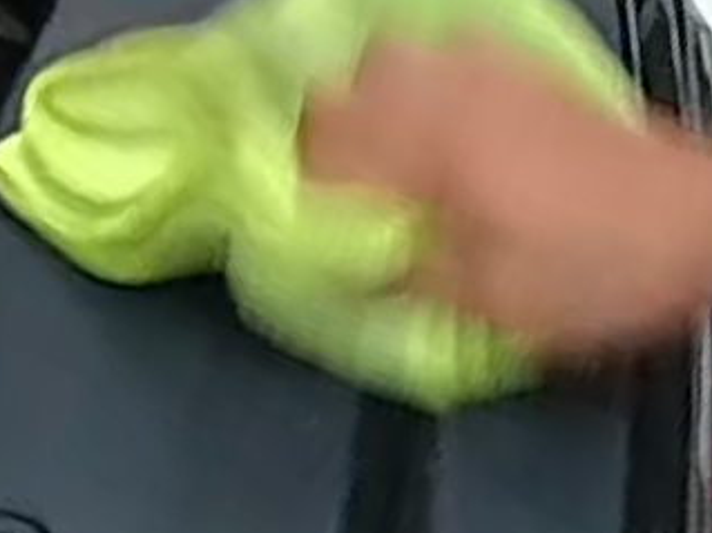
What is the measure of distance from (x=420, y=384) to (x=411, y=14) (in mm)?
141

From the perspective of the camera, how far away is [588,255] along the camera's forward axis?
0.502 meters

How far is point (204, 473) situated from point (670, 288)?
0.474 feet

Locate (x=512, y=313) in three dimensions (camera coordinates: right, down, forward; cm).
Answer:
(4.6, 1.4, 51.1)

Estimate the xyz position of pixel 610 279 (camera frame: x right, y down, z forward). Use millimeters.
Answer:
(73, 4, 500)

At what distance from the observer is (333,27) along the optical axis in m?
0.590

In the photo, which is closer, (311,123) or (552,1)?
(311,123)

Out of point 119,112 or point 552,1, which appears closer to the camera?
point 119,112

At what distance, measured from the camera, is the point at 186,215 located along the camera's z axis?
1.723ft

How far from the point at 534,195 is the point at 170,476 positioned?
134mm

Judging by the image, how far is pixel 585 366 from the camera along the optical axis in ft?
1.658

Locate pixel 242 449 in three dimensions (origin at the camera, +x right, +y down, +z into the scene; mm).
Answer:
(-33, 53, 512)

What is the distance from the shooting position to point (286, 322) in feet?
1.723

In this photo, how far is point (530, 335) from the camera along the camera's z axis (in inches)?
20.02

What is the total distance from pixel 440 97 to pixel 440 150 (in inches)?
0.72

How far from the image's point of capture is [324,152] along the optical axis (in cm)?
52.7

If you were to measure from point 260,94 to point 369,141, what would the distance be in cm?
3.7

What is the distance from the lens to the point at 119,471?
0.515 metres

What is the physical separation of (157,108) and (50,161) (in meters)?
0.043

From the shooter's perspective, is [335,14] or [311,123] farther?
[335,14]

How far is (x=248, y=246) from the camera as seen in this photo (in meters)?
0.522
